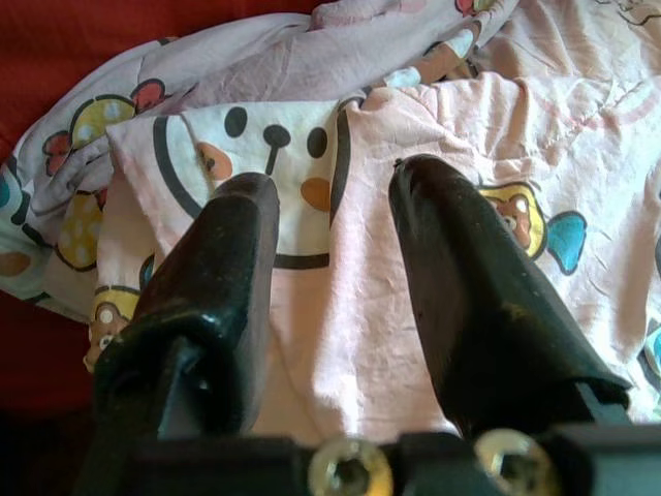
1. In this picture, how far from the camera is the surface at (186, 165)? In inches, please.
11.3 inches.
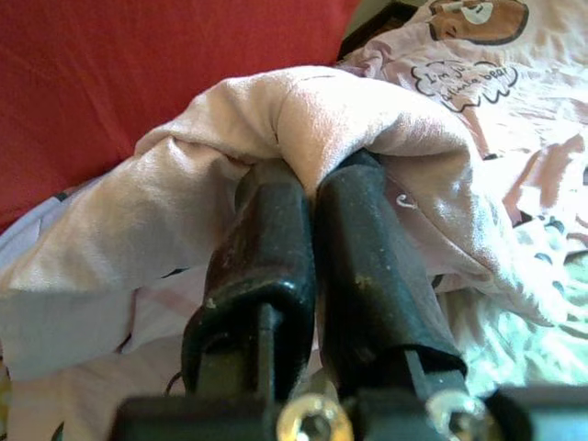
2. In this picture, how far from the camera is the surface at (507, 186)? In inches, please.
16.2 inches.
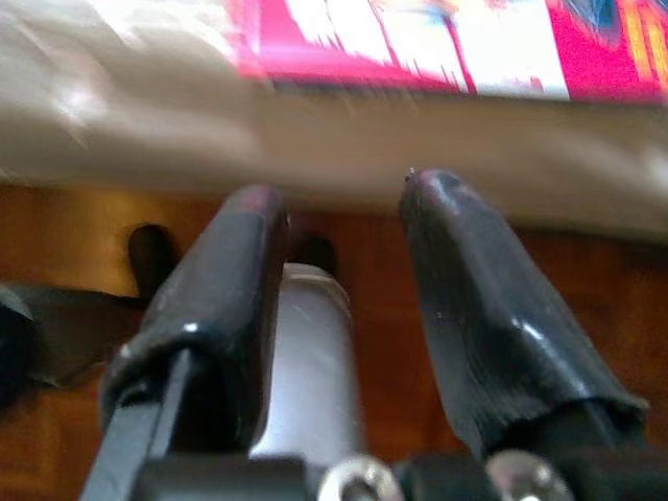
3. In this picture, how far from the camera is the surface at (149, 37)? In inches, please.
7.8 inches.
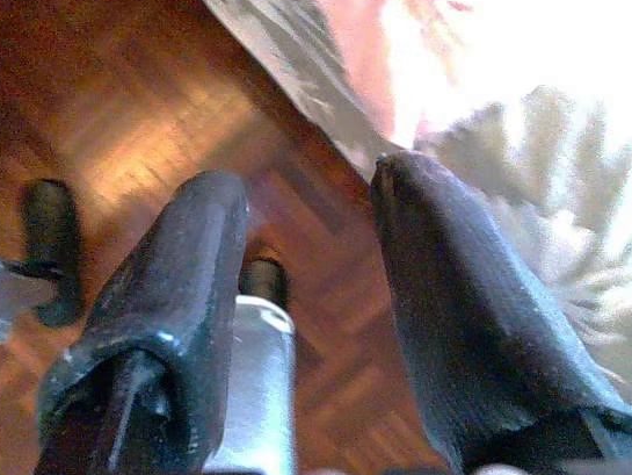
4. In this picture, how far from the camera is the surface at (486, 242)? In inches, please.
2.6 inches.
